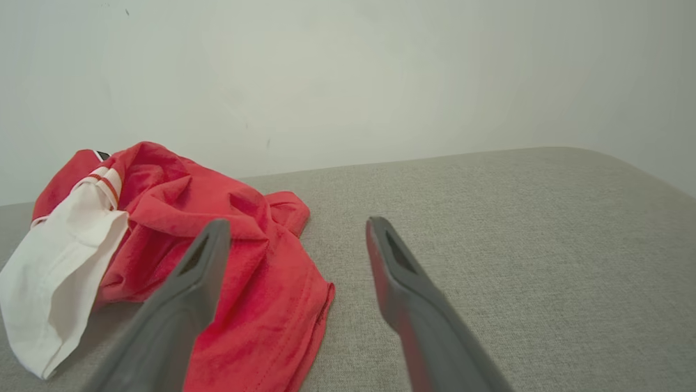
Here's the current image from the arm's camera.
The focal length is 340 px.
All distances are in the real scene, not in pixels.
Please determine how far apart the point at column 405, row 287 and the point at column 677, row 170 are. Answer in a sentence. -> The Euclidean distance from the point at column 405, row 287 to the point at column 677, row 170 measures 82.9 cm.
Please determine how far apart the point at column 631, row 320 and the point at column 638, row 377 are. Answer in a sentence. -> The Euclidean distance from the point at column 631, row 320 to the point at column 638, row 377 measures 4.1 cm.
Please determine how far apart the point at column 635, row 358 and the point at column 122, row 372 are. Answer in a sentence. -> The Euclidean distance from the point at column 635, row 358 to the point at column 122, row 372 measures 25.1 cm.
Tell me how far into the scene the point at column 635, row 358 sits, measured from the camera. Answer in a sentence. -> The point at column 635, row 358 has a depth from the camera of 19.4 cm.
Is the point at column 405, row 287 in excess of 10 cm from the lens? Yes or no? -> no
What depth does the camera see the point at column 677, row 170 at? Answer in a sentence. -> From the viewpoint of this photo, the point at column 677, row 170 is 66.5 cm away.
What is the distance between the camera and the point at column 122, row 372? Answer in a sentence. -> The point at column 122, row 372 lies at roughly 5.7 cm from the camera.
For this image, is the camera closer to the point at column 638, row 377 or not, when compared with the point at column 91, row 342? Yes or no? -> yes
